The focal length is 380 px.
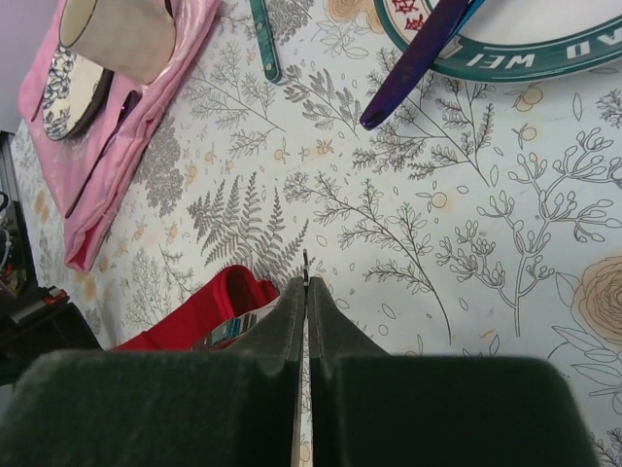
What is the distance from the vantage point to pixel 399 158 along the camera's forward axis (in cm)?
23.5

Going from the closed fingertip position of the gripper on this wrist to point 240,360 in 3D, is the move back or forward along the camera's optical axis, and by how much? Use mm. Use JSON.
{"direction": "back", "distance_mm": 114}

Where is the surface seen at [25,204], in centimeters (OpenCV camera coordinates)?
(-48.7, -5.6, 64.3)

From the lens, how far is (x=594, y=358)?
0.535ft

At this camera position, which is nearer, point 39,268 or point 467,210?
point 467,210

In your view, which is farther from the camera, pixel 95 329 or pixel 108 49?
pixel 95 329

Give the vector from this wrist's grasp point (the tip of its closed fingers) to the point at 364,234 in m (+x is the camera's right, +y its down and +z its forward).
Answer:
(0.035, -0.021, 0.091)

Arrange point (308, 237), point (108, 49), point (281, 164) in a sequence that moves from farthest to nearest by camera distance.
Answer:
point (108, 49) > point (281, 164) > point (308, 237)

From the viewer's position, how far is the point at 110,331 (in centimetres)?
40.8

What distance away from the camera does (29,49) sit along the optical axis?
706 mm

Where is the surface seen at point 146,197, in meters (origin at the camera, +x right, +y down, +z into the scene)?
(-0.177, -0.044, 0.407)

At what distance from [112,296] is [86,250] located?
2.99 inches

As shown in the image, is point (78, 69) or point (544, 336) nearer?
point (544, 336)

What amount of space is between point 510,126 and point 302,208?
0.457ft

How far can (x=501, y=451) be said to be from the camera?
0.03 m

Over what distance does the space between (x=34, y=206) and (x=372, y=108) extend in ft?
2.09

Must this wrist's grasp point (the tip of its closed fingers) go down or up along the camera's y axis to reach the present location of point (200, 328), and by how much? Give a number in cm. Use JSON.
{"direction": "down", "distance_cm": 5.2}

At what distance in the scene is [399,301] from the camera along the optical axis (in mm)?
220

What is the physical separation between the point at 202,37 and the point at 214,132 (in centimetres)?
10.5

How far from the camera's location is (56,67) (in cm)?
59.8

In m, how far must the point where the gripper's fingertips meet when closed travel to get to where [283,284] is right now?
0.13

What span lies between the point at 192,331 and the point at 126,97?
1.013 feet

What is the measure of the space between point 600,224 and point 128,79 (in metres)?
0.49

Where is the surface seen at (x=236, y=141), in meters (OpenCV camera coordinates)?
(-0.065, -0.083, 0.331)

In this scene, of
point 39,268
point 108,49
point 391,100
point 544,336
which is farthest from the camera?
point 39,268

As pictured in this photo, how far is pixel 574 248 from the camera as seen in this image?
174 mm

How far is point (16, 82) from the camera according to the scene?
0.73m
